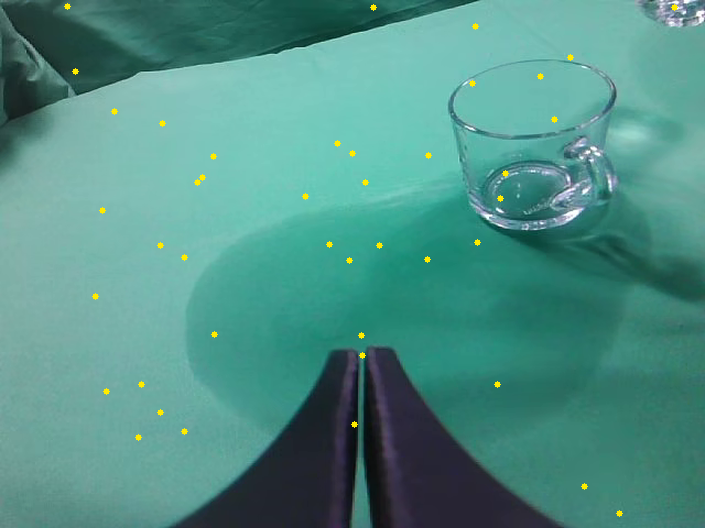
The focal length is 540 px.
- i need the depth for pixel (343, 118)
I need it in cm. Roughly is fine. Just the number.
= 49
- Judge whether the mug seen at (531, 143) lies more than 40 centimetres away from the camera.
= No
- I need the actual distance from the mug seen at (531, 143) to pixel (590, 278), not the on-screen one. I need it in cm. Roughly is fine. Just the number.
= 8
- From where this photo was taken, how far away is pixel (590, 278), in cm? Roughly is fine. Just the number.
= 30
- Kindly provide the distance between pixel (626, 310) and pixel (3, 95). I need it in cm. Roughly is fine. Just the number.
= 63
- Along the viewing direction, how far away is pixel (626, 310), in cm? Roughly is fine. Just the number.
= 28
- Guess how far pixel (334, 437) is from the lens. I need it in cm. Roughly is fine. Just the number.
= 8
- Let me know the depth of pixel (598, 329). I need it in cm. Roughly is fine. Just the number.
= 28
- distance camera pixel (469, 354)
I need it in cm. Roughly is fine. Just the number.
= 28
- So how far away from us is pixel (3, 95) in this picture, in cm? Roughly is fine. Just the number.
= 58
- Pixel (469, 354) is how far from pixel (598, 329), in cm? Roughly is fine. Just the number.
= 7
